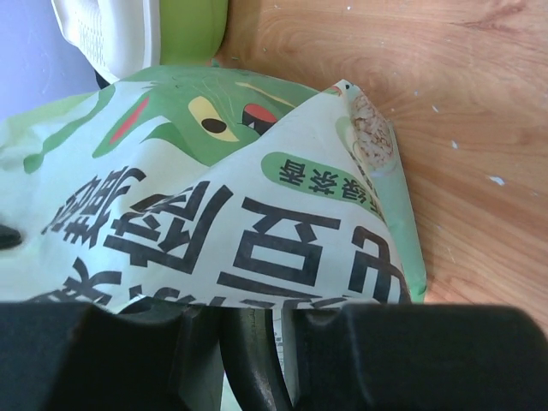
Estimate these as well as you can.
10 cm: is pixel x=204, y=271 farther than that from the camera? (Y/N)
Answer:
N.
